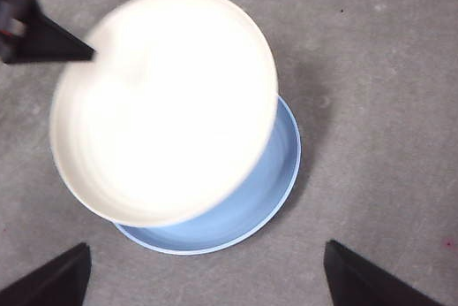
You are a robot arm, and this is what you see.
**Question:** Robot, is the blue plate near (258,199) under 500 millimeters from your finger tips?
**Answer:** yes

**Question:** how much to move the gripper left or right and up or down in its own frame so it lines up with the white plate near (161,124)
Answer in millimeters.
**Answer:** left: 40 millimeters; down: 24 millimeters

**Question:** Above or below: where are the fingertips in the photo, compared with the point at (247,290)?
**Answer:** above

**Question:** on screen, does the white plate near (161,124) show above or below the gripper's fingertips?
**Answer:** above

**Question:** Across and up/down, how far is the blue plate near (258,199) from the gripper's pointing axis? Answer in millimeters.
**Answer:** right: 46 millimeters; down: 93 millimeters

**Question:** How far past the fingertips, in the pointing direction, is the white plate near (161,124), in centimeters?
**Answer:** roughly 22.6 centimeters

